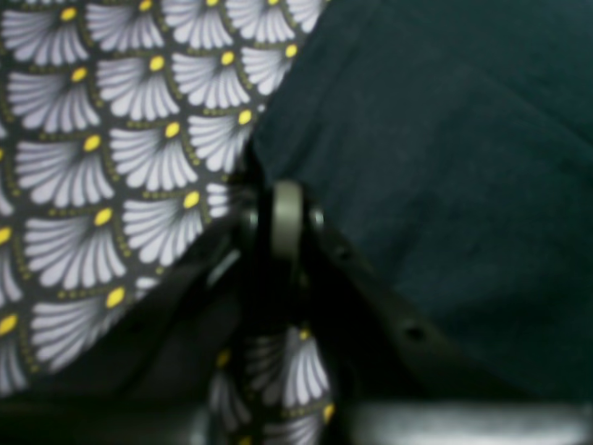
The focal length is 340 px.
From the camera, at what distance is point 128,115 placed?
11.8 cm

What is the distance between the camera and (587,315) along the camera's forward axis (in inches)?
5.70

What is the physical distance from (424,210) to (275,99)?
0.075m

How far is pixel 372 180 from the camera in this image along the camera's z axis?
5.39 inches

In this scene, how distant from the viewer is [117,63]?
12.1 centimetres

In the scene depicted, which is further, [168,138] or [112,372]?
[168,138]

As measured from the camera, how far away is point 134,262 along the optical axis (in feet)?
0.344

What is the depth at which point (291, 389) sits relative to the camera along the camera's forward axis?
10.7 cm

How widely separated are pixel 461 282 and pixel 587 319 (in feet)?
0.194

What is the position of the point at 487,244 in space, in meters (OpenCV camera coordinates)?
(0.077, 0.009, 0.141)

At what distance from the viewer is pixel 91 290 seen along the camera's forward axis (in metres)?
0.099

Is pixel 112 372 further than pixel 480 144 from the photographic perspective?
No

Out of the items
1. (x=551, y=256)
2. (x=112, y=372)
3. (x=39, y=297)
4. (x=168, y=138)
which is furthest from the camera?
(x=551, y=256)

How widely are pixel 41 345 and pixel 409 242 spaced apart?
0.128m

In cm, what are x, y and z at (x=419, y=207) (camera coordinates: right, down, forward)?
(4.9, -0.6, 13.8)

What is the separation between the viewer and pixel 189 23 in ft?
0.442

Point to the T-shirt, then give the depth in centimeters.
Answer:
[456,154], 15.1 centimeters

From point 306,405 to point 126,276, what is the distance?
0.070m
